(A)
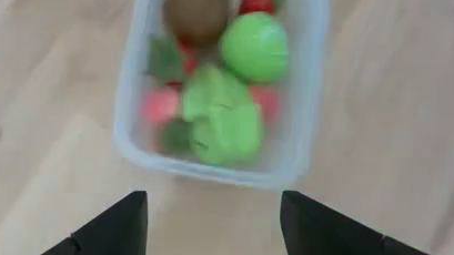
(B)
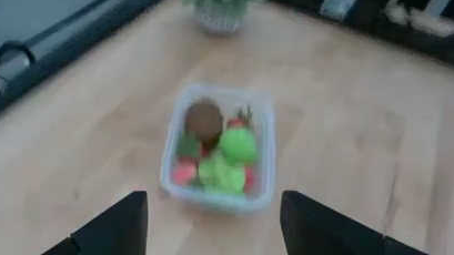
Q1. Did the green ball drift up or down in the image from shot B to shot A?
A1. up

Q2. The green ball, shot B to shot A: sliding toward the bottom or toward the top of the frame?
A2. toward the top

